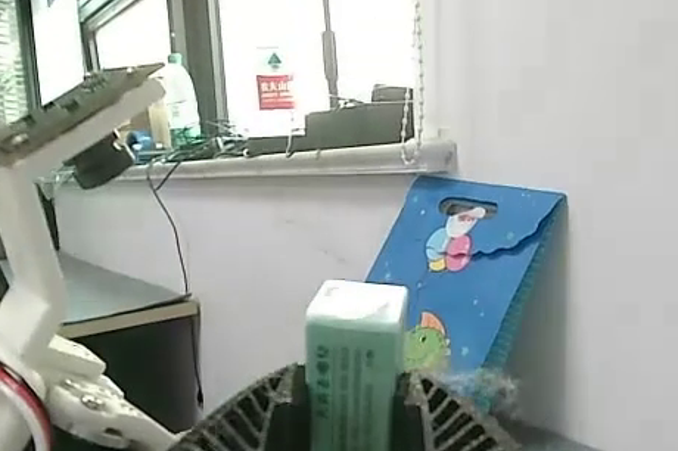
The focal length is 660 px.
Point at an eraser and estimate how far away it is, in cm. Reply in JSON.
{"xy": [353, 448], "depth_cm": 12.5}
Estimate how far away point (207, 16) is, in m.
1.220
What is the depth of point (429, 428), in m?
0.111
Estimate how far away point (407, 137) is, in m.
0.700
